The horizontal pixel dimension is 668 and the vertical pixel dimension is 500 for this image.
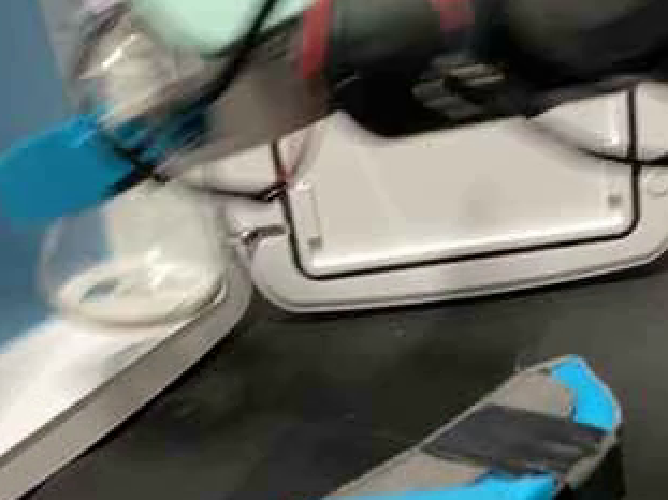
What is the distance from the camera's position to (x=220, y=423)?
50.1cm

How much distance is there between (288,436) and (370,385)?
5.9cm

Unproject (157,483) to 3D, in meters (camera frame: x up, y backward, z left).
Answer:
(-0.109, -0.456, 0.081)

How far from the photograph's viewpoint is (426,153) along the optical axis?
1.886 ft

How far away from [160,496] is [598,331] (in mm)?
249

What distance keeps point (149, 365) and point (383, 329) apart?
137 mm

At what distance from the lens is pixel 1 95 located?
0.622 meters

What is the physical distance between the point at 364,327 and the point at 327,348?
0.105ft

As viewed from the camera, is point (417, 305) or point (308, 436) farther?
point (417, 305)

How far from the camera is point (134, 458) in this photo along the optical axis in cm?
48.3

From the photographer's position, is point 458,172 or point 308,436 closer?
point 308,436

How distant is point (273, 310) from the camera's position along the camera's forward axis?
2.077 feet

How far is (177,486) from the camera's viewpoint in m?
0.453

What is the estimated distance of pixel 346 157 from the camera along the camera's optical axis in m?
0.577

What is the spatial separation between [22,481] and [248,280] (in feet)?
0.645

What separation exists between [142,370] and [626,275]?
0.971ft

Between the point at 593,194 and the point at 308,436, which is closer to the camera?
the point at 308,436

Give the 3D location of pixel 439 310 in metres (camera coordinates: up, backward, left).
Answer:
(-0.037, -0.590, -0.065)

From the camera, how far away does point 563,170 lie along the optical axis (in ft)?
1.877

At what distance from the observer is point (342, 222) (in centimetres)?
59.0

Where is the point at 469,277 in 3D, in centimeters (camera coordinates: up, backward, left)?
(-1.7, -58.7, -8.4)
